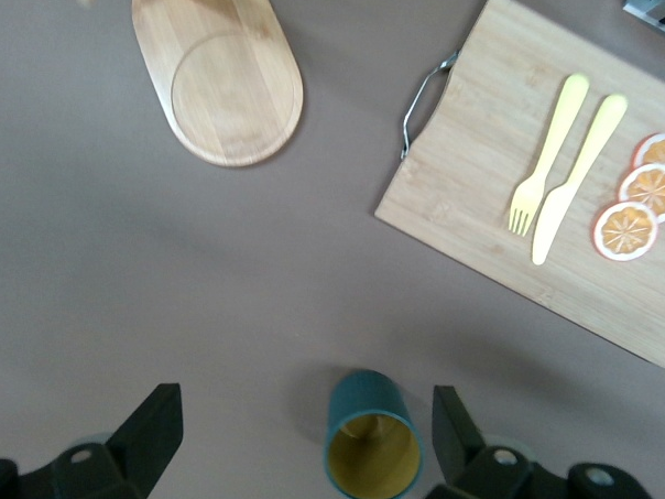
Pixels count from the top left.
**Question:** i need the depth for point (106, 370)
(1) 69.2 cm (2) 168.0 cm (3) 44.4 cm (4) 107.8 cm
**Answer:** (3) 44.4 cm

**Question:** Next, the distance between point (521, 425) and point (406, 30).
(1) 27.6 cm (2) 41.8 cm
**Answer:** (2) 41.8 cm

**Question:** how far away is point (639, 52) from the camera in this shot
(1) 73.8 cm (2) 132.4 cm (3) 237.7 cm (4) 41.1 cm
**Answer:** (4) 41.1 cm

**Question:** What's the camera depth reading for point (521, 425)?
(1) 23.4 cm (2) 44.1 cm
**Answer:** (2) 44.1 cm

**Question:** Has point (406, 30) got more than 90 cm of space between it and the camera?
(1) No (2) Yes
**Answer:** (1) No

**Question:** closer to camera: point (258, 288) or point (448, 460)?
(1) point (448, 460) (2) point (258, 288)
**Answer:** (1) point (448, 460)

